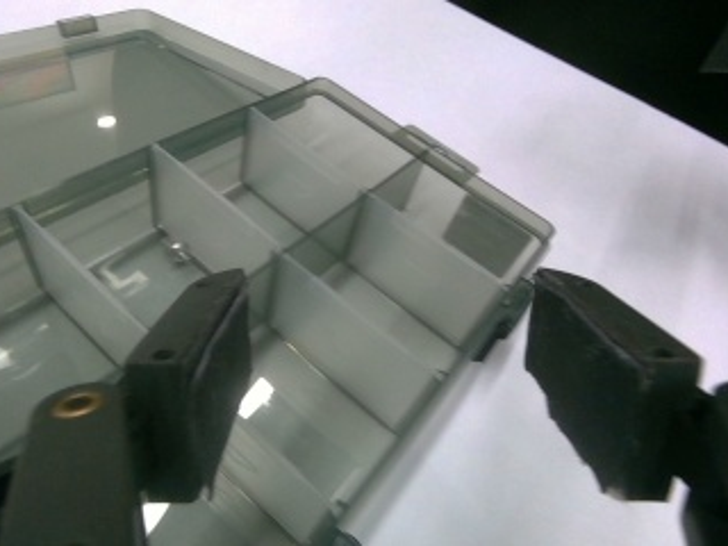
[request] which is deeper the spot at x=324, y=296 or the spot at x=688, y=210
[reply] spot at x=688, y=210
[request] which is deeper the spot at x=581, y=212 or the spot at x=167, y=221
[reply] spot at x=581, y=212
[request] which is deeper the spot at x=610, y=265 or the spot at x=185, y=308
[reply] spot at x=610, y=265
[request] What is the true 3D distance from the spot at x=317, y=199 to the spot at x=324, y=296? (Unit: centimeters)
[reply] 6.4
[request] Find the distance between the spot at x=317, y=199 and the camera. (Unit: centimeters)
[reply] 20.6
[request] How far is the spot at x=688, y=210 from the spot at x=167, y=221? (Unit: centimeters)
[reply] 31.5
